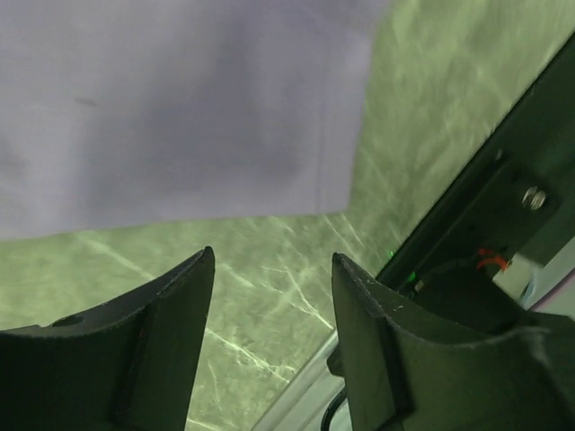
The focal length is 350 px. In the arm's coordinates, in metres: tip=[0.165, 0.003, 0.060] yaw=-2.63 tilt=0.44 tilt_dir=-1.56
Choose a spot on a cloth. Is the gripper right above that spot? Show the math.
Cloth: at (148, 111)
Going straight down, the gripper lands at: (254, 204)
Error right in the picture ~ -0.047 m
Error up in the picture ~ 0.053 m
Picture right, in the arm's axes = (cos(yaw), sin(yaw)) = (cos(-2.63), sin(-2.63)) = (-0.872, -0.490)
Picture up, in the arm's axes = (-sin(yaw), cos(yaw)) = (0.490, -0.872)
Move = error right * picture right + error up * picture up = -0.047 * (-0.872, -0.490) + 0.053 * (0.490, -0.872) = (0.067, -0.023) m
Goal = tip + move = (0.165, 0.003) + (0.067, -0.023) = (0.232, -0.020) m
Length of the move = sqrt(0.067**2 + (-0.023)**2) = 0.071 m
Lined up (within 0.02 m)? 0.071 >= 0.02, so no
